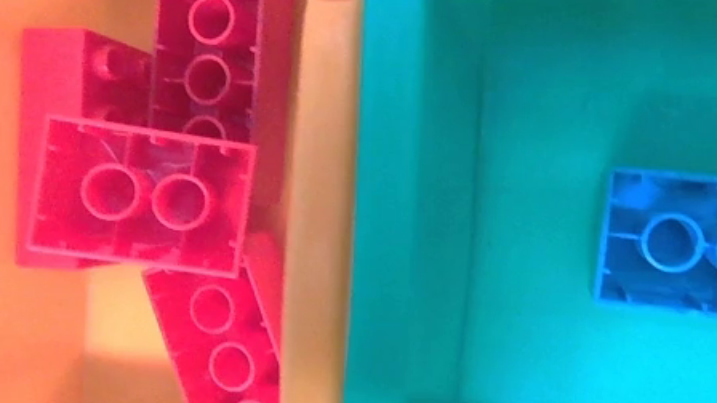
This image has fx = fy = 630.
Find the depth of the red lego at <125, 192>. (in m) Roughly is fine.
0.15 meters.

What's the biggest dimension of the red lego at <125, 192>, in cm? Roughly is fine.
5 centimeters.

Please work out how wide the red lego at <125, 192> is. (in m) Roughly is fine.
0.03 meters.

